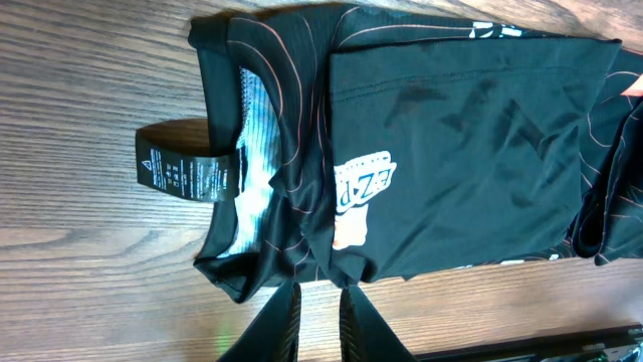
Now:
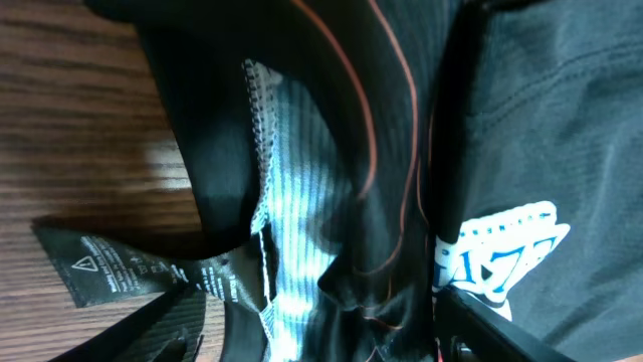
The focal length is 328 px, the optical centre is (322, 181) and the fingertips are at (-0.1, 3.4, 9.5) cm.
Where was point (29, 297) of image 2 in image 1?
[115, 172]
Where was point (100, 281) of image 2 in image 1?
[151, 175]
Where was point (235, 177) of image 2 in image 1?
[230, 118]
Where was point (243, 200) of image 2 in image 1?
[233, 132]
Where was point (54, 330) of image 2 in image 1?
[121, 196]
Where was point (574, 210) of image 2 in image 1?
[398, 156]
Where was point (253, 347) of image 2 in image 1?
[228, 227]
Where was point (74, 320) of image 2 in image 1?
[132, 191]
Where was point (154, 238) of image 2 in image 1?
[184, 148]
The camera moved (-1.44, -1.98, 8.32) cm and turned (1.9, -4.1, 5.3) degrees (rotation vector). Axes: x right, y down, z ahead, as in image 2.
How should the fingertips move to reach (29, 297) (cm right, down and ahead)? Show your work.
In image 1: (115, 172)
Lens distortion: small
Corrected for the turn = (115, 172) rotated by (-1.9, 4.1, -5.3) degrees = (147, 200)
Parallax in x = 147 − 29 = 118 px
Pixels from centre = 147 − 322 = -175 px
Depth = (focal length × move right − pixels from centre × move ahead) ÷ parallax = (328 × (-1.44) − (-175) × 8.32) ÷ 118 = (-472.32 − (-1456)) ÷ 118 = 983.68 ÷ 118 = 8.3 cm
Right of the camera = (x − centre x) × depth ÷ focal length = (29 − 322) × 8.3 ÷ 328 = -7.4 cm
Down from the camera = (y − centre y) × depth ÷ focal length = (297 − 181) × 8.3 ÷ 328 = 2.9 cm
Offset = (right, down, depth) − fingertips = (-7.4, 2.9, 8.3) − (-0.1, 3.4, 9.5) = (-7.3, -0.5, -1.2) cm
Would the fingertips close on that exact spot? no
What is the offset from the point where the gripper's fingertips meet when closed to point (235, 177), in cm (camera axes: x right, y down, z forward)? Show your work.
In image 1: (230, 118)
Lens distortion: small
Corrected for the turn = (230, 118) rotated by (-1.9, 4.1, -5.3) degrees = (250, 138)
Parallax in y = 138 − 177 = -39 px
Pixels from centre = 138 − 181 = -43 px
Depth = (focal length × move down − pixels from centre × move ahead) ÷ parallax = (328 × (-1.98) − (-43) × 8.32) ÷ (-39) = (-649.44 − (-357.76)) ÷ (-39) = -291.68 ÷ (-39) = 7.5 cm
Right of the camera = (x − centre x) × depth ÷ focal length = (235 − 322) × 7.5 ÷ 328 = -2.0 cm
Down from the camera = (y − centre y) × depth ÷ focal length = (177 − 181) × 7.5 ÷ 328 = -0.1 cm
Offset = (right, down, depth) − fingertips = (-2.0, -0.1, 7.5) − (-0.1, 3.4, 9.5) = (-1.9, -3.5, -2.0) cm
Would the fingertips close on that exact spot? no
